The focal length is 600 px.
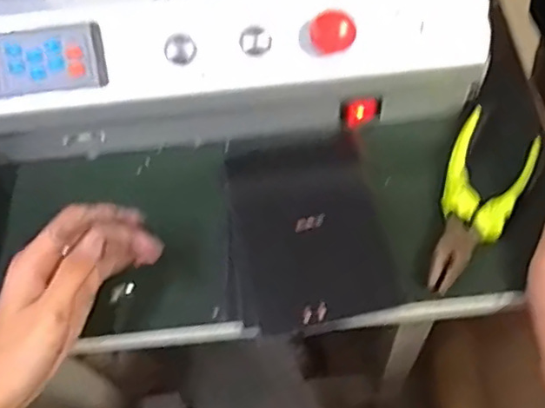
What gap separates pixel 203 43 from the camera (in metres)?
0.40

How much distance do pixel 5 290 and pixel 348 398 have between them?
81.1 centimetres

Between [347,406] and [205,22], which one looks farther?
[347,406]

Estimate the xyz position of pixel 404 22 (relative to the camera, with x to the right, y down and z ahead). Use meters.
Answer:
(0.085, -0.118, 0.391)

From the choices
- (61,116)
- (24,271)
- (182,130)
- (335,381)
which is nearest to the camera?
(24,271)

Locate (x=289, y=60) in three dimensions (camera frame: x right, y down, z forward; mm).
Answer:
(11, -95, 400)

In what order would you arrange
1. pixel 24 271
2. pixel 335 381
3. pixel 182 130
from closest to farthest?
pixel 24 271 < pixel 182 130 < pixel 335 381

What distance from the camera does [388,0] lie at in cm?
38.7

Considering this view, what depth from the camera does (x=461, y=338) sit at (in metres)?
0.89

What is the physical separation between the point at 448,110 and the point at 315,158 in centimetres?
11.0

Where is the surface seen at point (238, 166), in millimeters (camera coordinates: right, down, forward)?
(-27, -30, 485)

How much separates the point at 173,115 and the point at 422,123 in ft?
0.63

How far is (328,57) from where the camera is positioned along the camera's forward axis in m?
0.40

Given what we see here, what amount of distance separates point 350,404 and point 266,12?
840 millimetres

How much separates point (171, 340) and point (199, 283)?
4.3 cm

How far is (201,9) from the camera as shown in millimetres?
395

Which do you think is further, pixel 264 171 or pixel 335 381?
pixel 335 381

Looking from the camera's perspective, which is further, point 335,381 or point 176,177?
point 335,381

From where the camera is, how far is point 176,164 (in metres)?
0.47

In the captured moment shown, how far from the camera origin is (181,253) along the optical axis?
0.44m

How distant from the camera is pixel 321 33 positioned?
0.39 meters

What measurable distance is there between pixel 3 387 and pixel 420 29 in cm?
33.9

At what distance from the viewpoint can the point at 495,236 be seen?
41.1 cm
